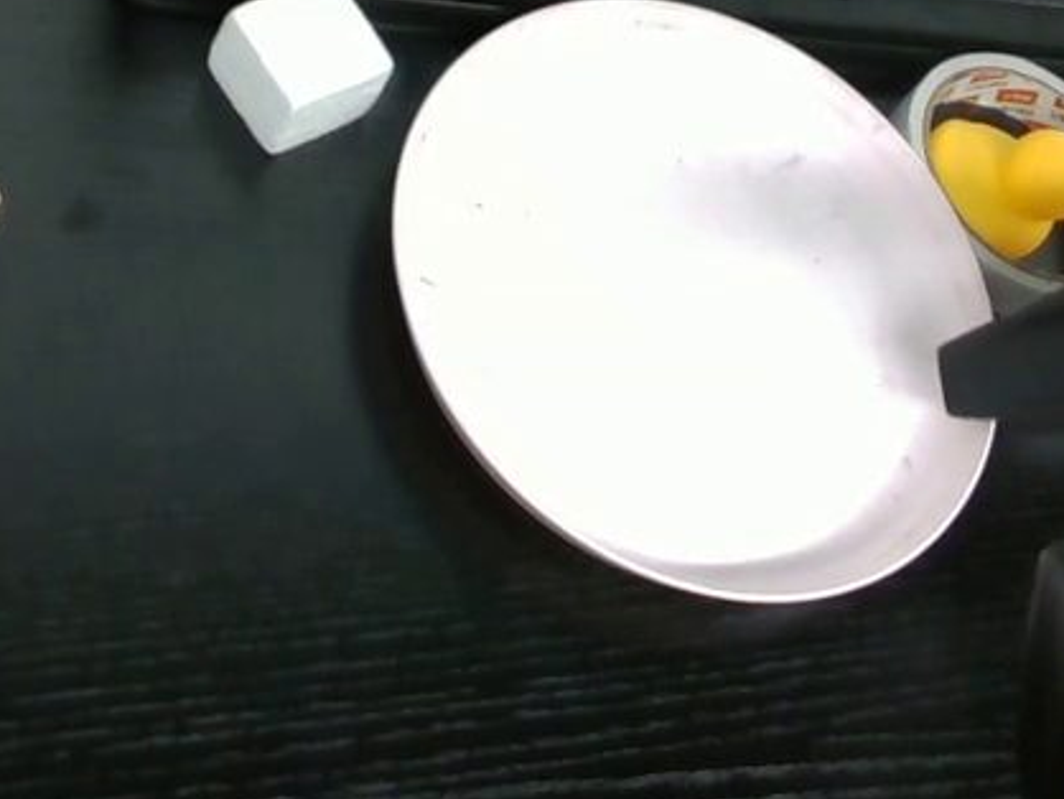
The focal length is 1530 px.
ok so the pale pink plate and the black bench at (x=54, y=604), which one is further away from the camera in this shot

The pale pink plate.

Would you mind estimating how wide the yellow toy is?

4.4 cm.

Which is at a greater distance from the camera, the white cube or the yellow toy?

The yellow toy.

